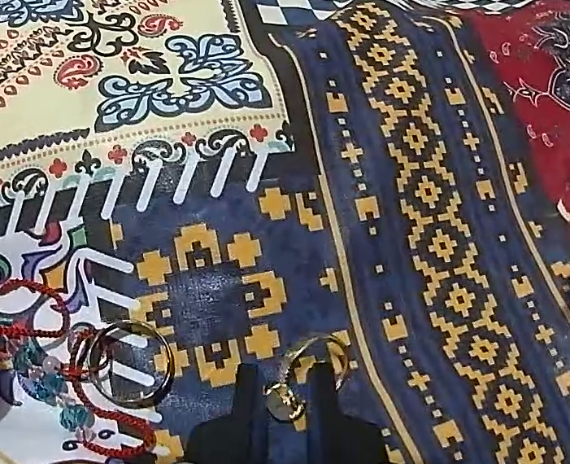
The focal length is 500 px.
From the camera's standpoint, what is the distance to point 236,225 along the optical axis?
135mm

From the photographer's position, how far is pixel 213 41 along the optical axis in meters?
0.170

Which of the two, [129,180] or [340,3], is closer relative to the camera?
[129,180]

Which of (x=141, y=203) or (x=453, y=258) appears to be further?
(x=453, y=258)

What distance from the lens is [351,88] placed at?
0.523 feet

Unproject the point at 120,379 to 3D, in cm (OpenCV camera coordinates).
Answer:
(-4.2, 3.8, 12.0)

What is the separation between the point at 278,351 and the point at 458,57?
12.9 centimetres

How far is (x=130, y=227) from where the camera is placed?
0.427ft

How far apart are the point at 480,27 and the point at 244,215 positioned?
14.1cm

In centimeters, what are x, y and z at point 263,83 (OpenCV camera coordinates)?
(-0.7, -4.5, 14.8)

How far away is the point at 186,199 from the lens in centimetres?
13.3

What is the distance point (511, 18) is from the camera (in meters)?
0.243

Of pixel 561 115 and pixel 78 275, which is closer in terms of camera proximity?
pixel 78 275

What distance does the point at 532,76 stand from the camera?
19.0cm

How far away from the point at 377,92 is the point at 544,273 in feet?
0.275

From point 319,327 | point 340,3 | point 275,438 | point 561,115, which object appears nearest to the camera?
point 275,438

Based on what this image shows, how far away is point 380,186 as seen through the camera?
5.90 inches

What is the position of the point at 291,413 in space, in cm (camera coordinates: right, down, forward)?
(0.2, 4.6, 12.1)

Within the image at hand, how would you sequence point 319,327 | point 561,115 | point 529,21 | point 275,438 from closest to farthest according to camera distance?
point 275,438 < point 319,327 < point 561,115 < point 529,21

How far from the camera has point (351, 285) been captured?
0.142 m

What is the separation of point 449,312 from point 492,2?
0.249 m

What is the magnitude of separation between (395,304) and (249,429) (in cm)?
6.7

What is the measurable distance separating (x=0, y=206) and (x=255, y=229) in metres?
0.074
